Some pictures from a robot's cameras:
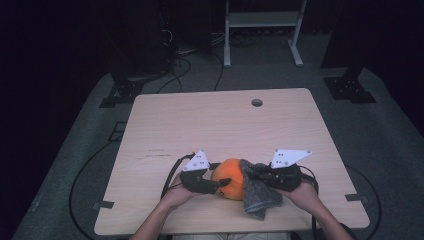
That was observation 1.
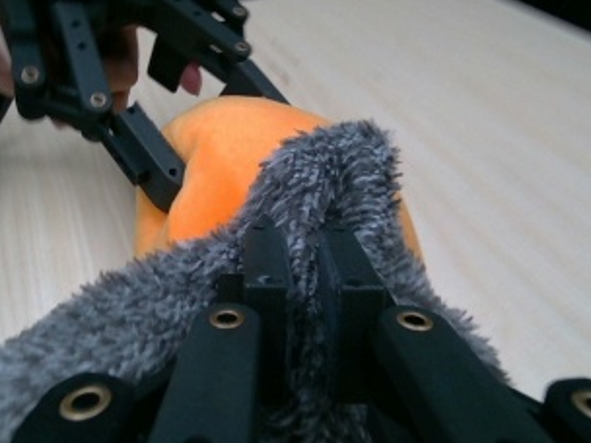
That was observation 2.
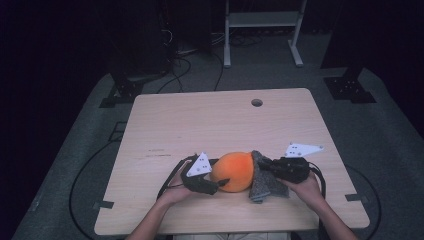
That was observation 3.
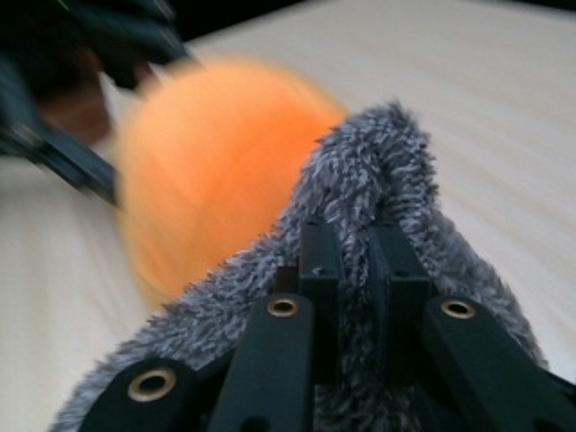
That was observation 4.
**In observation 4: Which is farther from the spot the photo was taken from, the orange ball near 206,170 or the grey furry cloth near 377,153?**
orange ball

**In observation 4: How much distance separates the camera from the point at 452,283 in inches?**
3.7

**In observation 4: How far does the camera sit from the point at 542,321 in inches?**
6.8

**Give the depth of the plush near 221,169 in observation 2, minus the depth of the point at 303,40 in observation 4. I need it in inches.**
-14.1

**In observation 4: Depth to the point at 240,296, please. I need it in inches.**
3.5

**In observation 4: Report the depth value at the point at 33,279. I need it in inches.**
9.9

